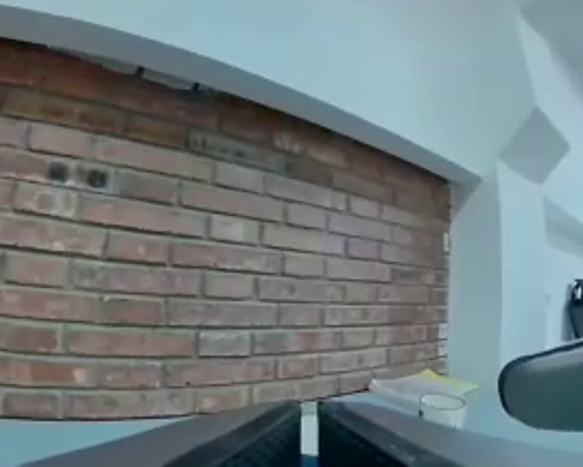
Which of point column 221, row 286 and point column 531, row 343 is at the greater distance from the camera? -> Between point column 221, row 286 and point column 531, row 343, the one lying at greater depth is point column 531, row 343.
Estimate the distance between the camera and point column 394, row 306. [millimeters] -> The camera depth at point column 394, row 306 is 904 millimeters.
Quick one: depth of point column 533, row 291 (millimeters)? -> The distance between the lens and point column 533, row 291 is 1006 millimeters.
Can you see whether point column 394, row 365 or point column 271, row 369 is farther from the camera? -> In terms of distance to the camera, between point column 394, row 365 and point column 271, row 369 the larger belongs to point column 394, row 365.
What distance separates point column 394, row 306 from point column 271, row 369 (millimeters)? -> Straight-line distance, point column 394, row 306 to point column 271, row 369: 410 millimeters.
